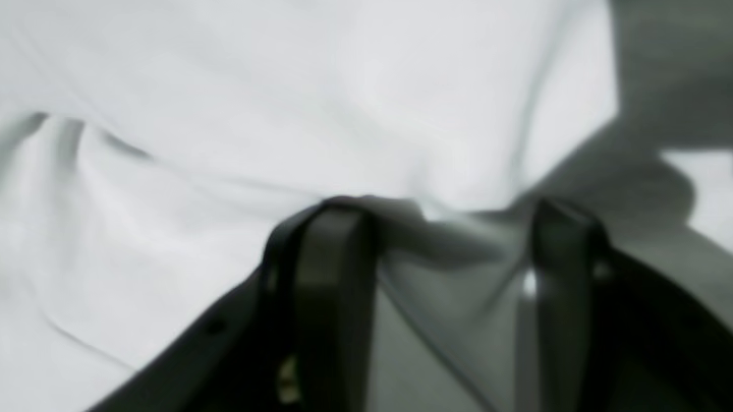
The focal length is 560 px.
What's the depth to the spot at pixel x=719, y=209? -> about 107 millimeters
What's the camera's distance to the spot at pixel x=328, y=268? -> about 88 millimeters
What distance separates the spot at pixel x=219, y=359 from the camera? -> about 77 millimeters
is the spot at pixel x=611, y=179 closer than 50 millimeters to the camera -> no
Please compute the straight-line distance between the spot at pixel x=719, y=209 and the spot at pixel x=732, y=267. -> about 13 millimeters
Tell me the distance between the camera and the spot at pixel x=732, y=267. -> about 107 millimeters
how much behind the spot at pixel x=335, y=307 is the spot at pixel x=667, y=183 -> about 23 millimeters
